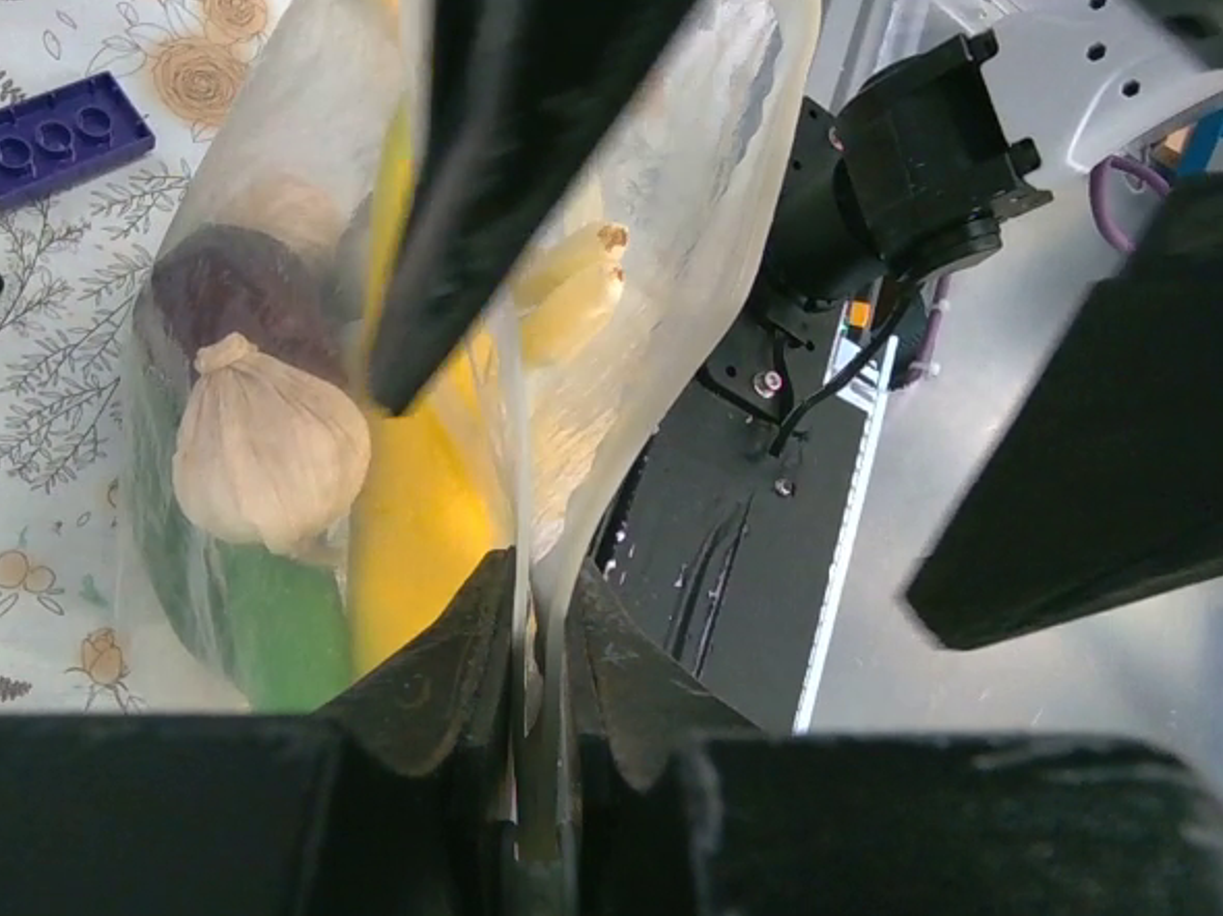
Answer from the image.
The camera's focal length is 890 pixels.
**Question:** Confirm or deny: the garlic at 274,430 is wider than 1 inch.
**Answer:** yes

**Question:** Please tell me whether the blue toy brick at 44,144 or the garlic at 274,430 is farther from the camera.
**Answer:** the blue toy brick

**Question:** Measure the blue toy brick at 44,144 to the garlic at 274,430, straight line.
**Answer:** 21.4 centimeters

